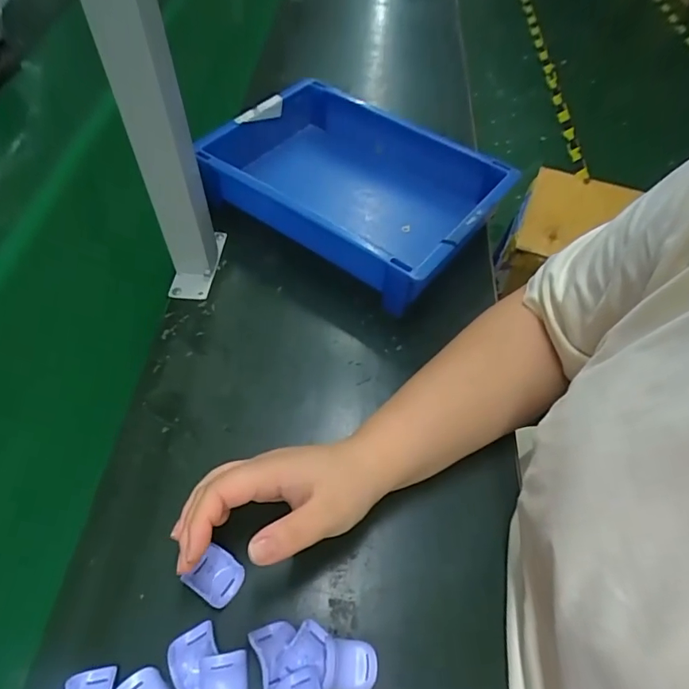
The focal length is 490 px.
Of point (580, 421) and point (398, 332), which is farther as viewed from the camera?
point (398, 332)

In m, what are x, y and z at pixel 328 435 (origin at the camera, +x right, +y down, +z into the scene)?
(-0.014, 0.080, 0.433)

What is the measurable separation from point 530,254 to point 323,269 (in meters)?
0.59

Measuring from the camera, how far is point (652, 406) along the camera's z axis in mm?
246

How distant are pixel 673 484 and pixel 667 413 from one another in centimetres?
3.4

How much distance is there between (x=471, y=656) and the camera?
33.4 cm

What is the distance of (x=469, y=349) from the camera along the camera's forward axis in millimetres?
398

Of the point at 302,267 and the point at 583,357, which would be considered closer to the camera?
the point at 583,357

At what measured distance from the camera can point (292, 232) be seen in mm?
527

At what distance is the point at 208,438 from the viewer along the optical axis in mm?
412

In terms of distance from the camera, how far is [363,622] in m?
0.34

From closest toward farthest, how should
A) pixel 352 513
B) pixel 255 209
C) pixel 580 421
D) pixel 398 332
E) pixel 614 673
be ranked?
pixel 614 673, pixel 580 421, pixel 352 513, pixel 398 332, pixel 255 209

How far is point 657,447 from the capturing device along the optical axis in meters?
0.23

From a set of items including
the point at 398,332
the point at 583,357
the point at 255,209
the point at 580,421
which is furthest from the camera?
the point at 255,209

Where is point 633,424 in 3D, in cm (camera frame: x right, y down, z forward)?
(14.5, 4.0, 24.8)

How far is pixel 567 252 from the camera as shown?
38.4cm

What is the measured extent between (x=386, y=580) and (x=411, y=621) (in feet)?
0.10

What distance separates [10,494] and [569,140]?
236.3 cm

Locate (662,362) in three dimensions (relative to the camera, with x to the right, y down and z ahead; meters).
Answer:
(0.164, 0.009, 0.254)

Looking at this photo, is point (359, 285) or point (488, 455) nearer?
point (488, 455)

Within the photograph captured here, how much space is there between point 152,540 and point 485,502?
0.26m

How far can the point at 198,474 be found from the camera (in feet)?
1.31
